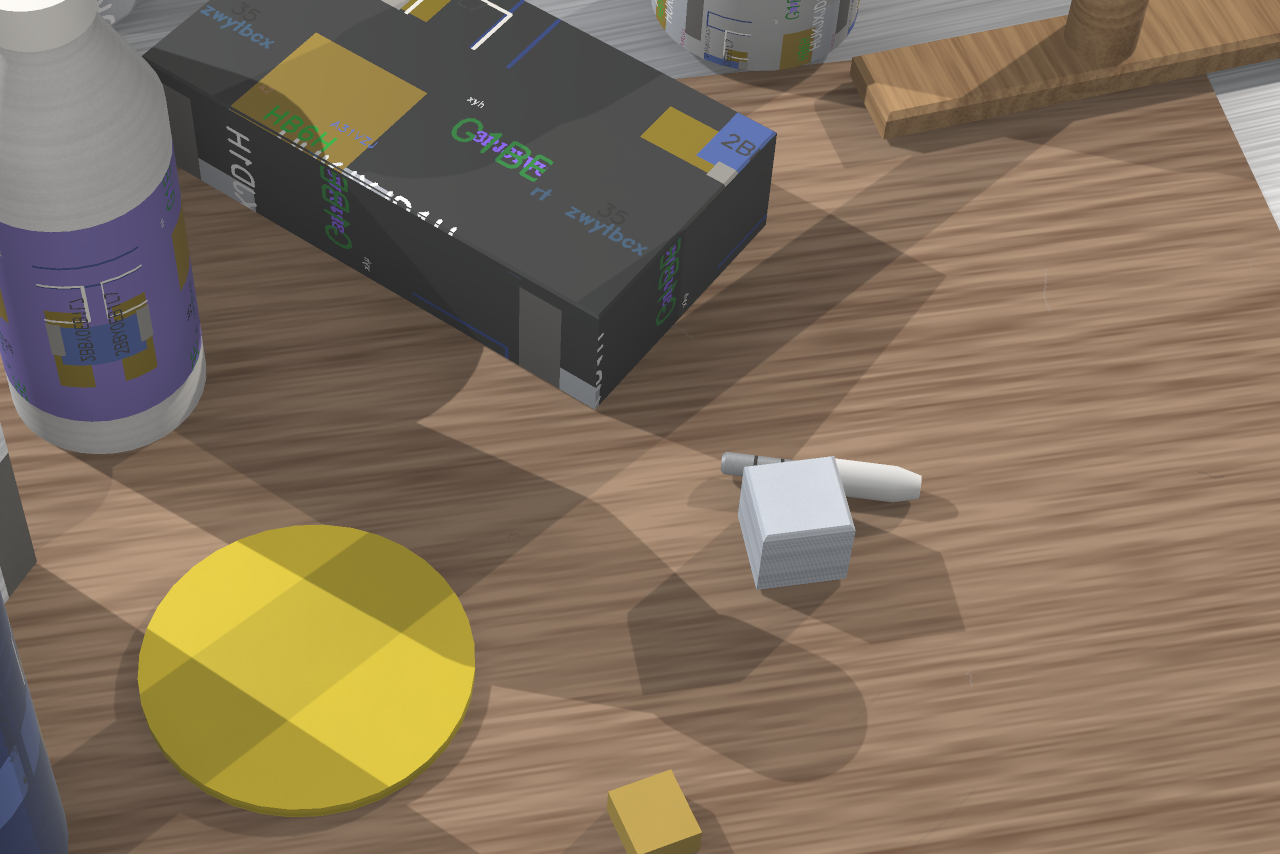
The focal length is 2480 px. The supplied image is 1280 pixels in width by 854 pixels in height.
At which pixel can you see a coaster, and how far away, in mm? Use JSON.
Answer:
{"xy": [306, 670], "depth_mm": 652}

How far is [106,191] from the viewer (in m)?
0.619

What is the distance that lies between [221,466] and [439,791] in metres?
0.122

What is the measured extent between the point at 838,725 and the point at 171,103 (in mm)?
275

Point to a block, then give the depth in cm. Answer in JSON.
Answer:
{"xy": [654, 817], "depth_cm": 62.4}

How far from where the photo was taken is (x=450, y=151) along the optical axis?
28.23 inches

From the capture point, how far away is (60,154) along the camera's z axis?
23.94 inches

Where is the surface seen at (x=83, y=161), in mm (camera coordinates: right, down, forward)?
(-137, -65, 611)

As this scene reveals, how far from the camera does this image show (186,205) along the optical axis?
0.756 metres

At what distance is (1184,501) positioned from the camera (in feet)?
2.308

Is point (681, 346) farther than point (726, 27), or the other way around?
point (726, 27)

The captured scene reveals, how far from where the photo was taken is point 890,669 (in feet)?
2.181

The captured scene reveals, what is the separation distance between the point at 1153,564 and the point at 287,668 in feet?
0.787

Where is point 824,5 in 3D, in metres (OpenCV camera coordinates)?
(0.058, -0.133, 0.780)

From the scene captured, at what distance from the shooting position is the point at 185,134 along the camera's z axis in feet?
2.457

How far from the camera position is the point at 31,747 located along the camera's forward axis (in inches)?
22.37

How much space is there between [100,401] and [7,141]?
0.314 ft

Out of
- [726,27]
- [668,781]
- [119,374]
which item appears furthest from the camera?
[726,27]

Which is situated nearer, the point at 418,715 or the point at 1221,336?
the point at 418,715
